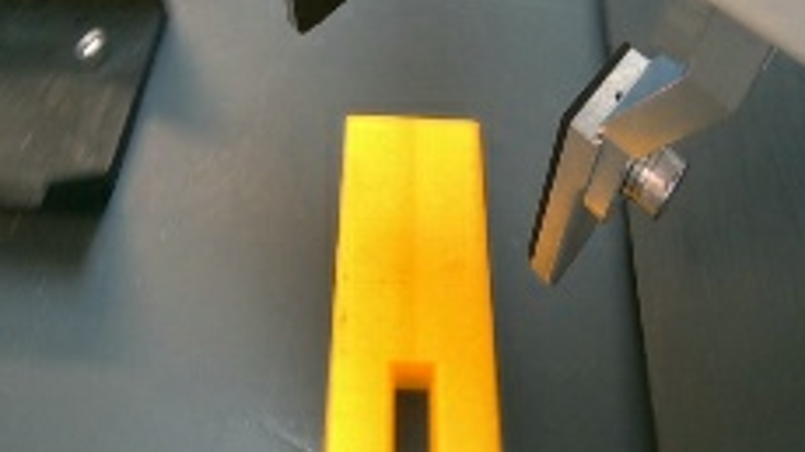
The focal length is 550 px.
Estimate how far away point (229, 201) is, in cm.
21.8
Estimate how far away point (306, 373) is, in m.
0.190
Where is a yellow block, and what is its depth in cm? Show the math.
Position in the image: (414, 278)
Opposite edges: (330, 388), (495, 388)
Apparent size = 495 - 330 = 165 px
Physical size ~ 5.1 cm
Depth = focal length * physical size / apparent size = 550 * 5.1 / 165 = 17.0 cm
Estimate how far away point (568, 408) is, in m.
0.188
